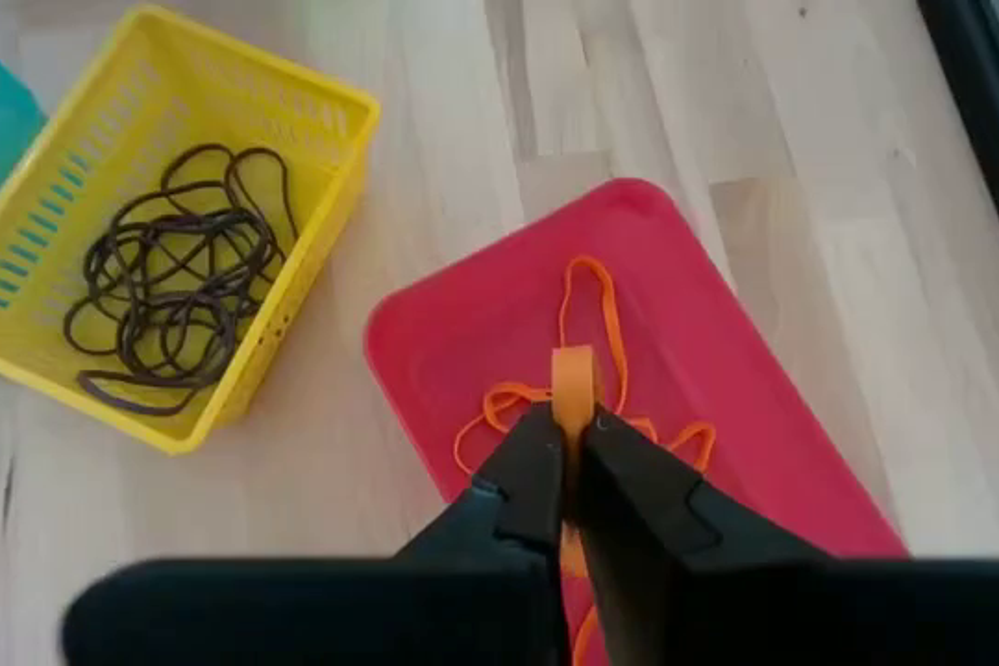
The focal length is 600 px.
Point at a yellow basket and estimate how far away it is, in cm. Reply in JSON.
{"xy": [178, 89], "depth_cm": 26.9}
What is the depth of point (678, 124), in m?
0.308
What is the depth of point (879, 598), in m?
0.035
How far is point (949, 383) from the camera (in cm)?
28.3
